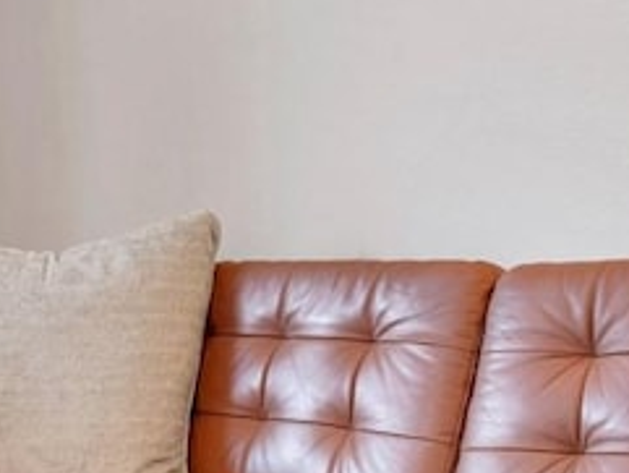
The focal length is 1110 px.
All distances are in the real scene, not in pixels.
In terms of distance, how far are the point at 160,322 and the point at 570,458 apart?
689 mm

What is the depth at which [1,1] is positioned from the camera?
2790 mm

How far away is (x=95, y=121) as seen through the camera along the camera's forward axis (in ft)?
8.30

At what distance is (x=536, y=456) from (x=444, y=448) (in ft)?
0.47

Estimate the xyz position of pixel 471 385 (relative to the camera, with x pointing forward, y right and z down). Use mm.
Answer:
(1515, 217, 206)

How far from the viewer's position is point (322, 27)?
208 cm

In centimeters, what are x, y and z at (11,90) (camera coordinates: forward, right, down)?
(275, -70, -34)

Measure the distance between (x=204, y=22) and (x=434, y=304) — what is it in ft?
3.17

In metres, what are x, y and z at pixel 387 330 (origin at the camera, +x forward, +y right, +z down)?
(1.62, 0.11, 0.14)

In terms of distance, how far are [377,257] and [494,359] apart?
51 centimetres

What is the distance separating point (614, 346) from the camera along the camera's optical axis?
1.38 meters

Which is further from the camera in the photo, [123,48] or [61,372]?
[123,48]

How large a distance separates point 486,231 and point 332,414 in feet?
1.38

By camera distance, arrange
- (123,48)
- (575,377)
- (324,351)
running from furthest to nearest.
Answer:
(123,48), (324,351), (575,377)

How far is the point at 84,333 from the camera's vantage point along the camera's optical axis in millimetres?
1730

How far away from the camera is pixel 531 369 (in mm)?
1443

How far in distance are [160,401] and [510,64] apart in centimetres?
76

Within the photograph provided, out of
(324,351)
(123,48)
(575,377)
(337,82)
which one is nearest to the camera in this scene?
(575,377)

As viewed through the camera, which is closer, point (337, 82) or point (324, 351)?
point (324, 351)

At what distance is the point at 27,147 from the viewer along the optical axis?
270 centimetres

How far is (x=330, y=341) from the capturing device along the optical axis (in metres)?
1.68

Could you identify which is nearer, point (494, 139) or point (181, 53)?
point (494, 139)

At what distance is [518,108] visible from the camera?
1.77 m
